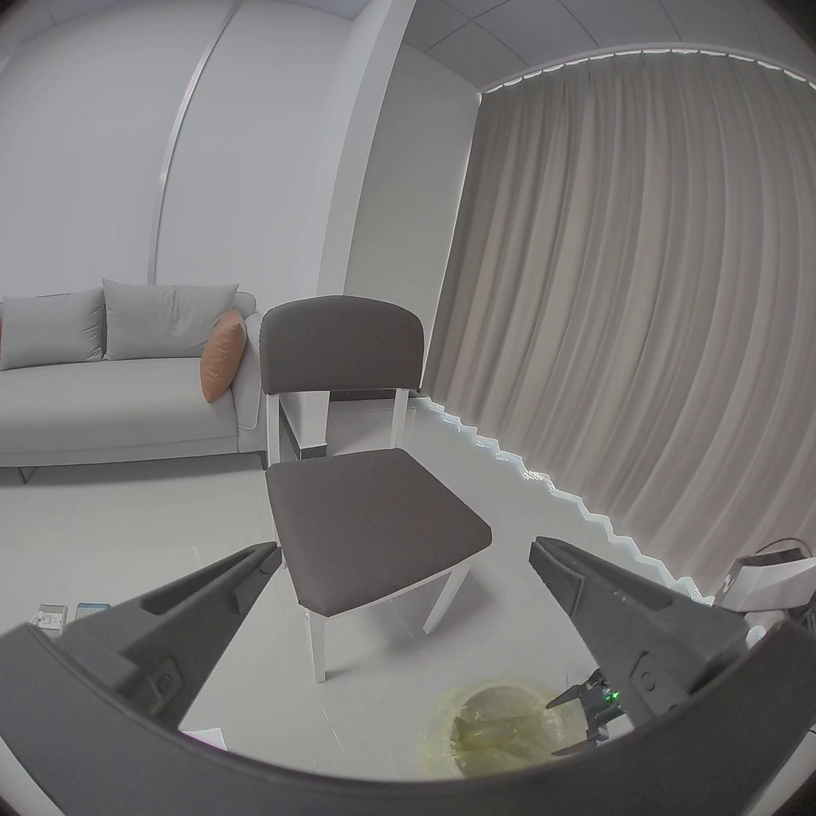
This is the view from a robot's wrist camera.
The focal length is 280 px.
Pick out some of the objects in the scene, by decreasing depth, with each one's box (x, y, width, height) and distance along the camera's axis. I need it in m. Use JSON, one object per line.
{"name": "orange pillow", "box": [200, 308, 47, 95], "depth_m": 0.854}
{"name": "dark grey chair", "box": [260, 295, 231, 387], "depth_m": 0.455}
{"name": "grey cushion", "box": [266, 448, 225, 168], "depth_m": 0.453}

